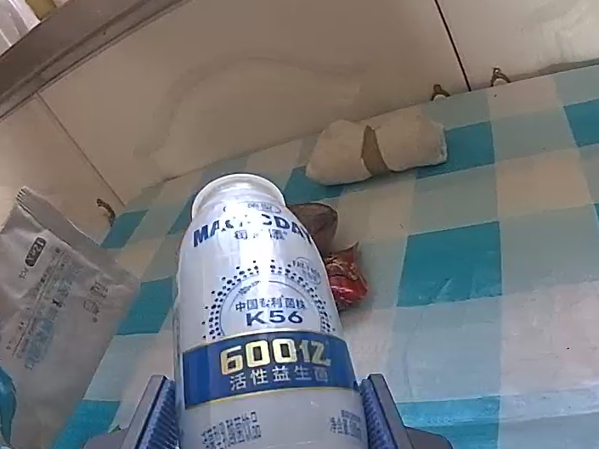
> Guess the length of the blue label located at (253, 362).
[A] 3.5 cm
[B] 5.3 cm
[A]
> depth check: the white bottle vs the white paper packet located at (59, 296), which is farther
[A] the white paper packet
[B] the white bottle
[A]
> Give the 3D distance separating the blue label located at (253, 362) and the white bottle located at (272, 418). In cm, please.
1.2 cm
